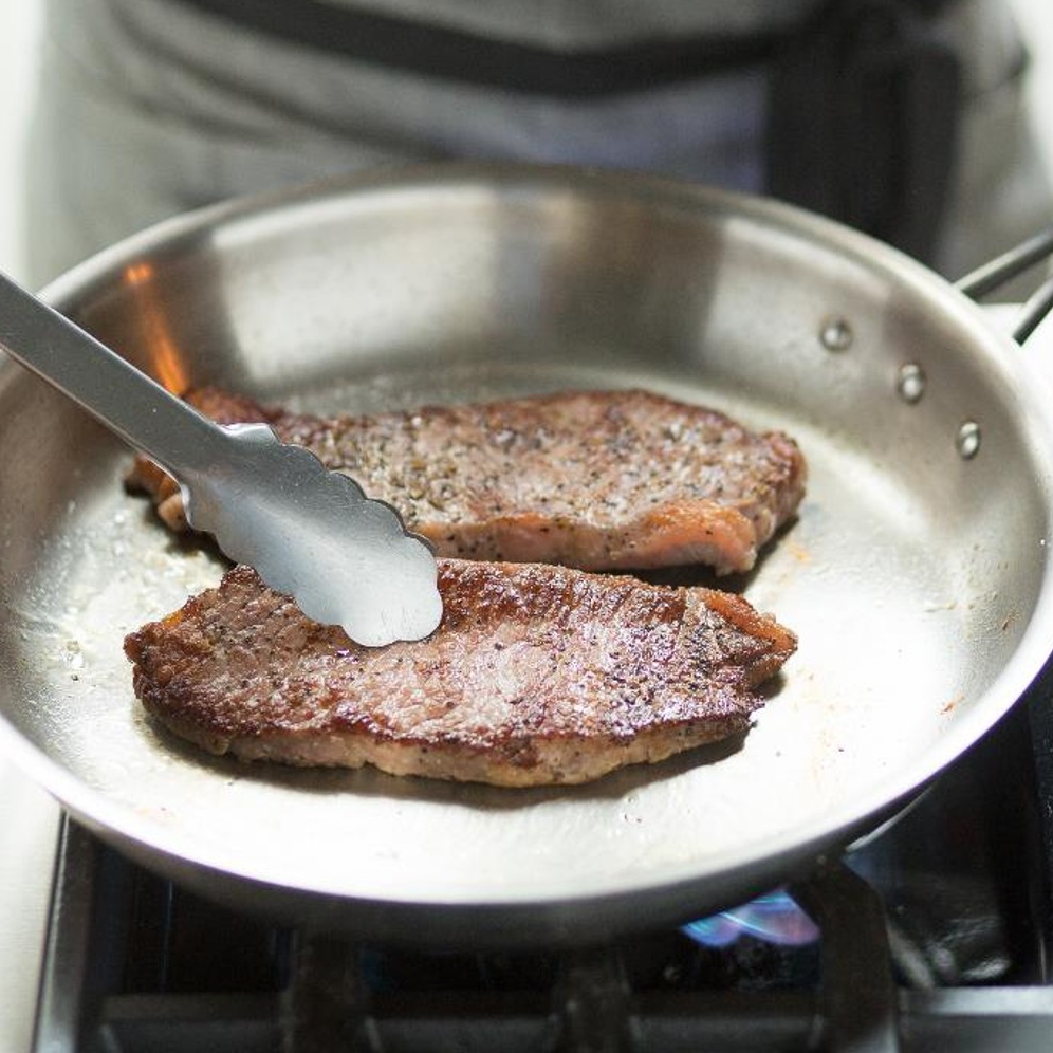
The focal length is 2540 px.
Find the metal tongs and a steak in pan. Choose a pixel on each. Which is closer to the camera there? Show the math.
Metal tongs: pixel (202, 458), depth ~ 67.0 cm
Steak in pan: pixel (552, 477), depth ~ 73.8 cm
Comparison: 67.0 < 73.8
Answer: metal tongs
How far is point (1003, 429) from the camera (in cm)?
70.7
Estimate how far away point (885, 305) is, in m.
0.75
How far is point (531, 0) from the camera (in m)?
0.76
